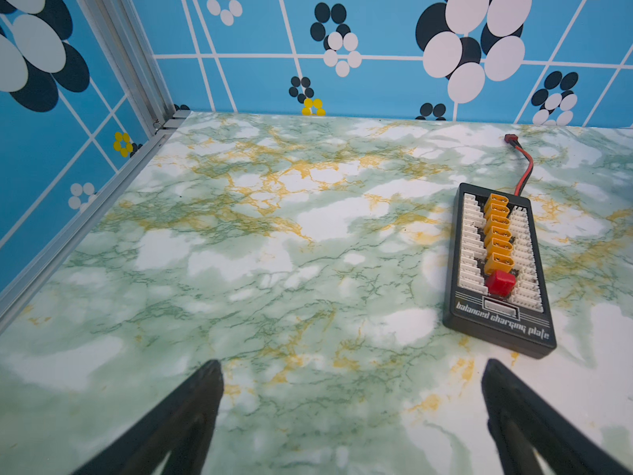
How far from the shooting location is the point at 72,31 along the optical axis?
31.5cm

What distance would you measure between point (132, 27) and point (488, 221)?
0.471m

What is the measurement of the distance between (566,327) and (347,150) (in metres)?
0.265

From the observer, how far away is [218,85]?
40.3 cm

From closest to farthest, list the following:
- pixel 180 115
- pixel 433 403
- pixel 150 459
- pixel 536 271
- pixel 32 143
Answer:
pixel 150 459 → pixel 433 403 → pixel 536 271 → pixel 32 143 → pixel 180 115

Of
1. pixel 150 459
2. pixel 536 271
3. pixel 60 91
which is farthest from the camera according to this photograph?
pixel 60 91

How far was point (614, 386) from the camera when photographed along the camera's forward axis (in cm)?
15.6

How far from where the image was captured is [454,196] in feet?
0.889

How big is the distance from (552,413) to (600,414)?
154 mm

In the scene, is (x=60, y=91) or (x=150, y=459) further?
(x=60, y=91)

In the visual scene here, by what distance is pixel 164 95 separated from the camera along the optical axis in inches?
16.31

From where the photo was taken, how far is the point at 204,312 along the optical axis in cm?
20.5

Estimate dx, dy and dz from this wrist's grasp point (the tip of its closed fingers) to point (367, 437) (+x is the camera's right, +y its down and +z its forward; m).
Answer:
(0.019, 0.060, 0.057)

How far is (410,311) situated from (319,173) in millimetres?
173

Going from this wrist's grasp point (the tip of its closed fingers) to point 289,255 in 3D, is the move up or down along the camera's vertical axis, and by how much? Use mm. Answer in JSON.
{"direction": "up", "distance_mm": 32}

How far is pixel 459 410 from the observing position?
0.157 metres

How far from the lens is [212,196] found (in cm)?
28.1

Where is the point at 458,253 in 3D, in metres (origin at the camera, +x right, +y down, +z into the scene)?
(0.116, 0.012, 0.205)

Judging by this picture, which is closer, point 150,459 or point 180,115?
point 150,459

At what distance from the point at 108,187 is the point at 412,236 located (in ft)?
1.221

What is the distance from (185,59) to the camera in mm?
383

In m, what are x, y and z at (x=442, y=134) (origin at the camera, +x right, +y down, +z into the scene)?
(0.177, -0.135, 0.347)

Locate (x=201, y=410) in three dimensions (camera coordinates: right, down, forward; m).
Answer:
(-0.036, 0.052, 0.093)

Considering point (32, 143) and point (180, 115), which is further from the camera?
point (180, 115)

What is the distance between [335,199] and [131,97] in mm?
335

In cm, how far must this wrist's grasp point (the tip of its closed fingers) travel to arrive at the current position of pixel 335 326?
9.7

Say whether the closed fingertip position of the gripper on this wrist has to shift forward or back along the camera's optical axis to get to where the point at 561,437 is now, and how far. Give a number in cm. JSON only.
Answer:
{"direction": "back", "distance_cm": 3.9}
